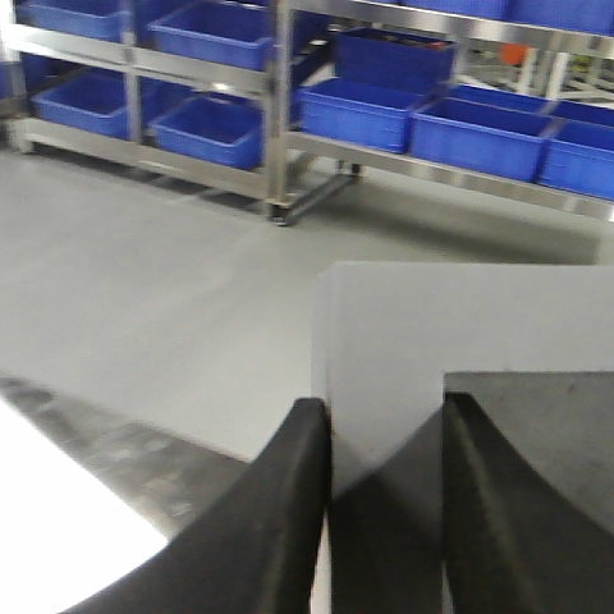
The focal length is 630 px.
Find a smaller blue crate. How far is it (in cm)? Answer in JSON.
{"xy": [351, 111], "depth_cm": 234.9}
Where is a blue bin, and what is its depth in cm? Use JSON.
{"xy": [370, 56], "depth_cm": 260.6}
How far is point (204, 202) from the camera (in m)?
2.681
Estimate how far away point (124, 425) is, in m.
0.436
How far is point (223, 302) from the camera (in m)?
2.020
